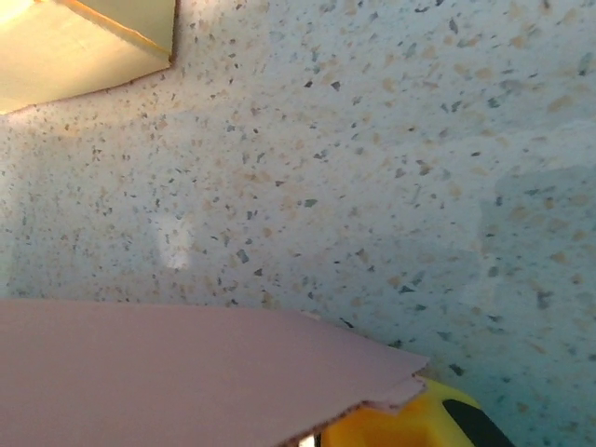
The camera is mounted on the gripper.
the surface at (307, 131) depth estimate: 99mm
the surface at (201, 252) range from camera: 121mm
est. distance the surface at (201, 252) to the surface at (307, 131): 53mm
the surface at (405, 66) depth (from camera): 85mm
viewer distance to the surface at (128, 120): 143mm
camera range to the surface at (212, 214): 118mm
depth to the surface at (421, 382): 68mm
